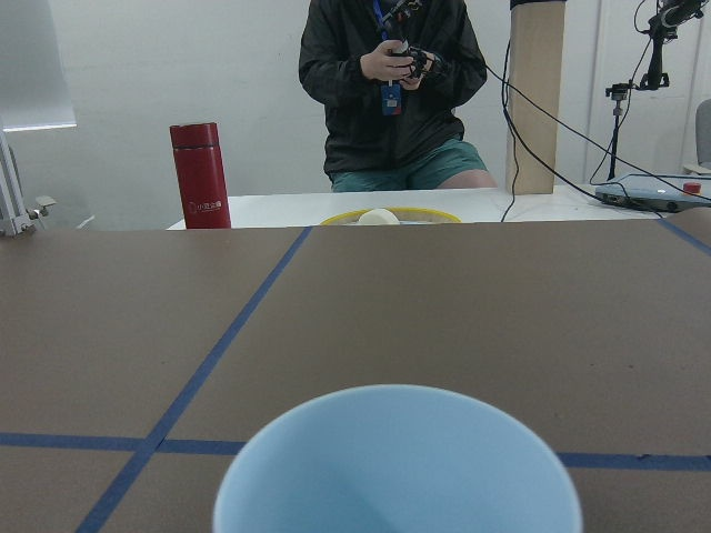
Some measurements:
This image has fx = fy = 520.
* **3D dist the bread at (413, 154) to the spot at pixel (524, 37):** no bread in this image
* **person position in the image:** (390, 89)
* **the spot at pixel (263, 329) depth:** 15.1 in
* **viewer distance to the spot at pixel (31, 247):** 24.9 in
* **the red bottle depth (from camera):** 28.1 in
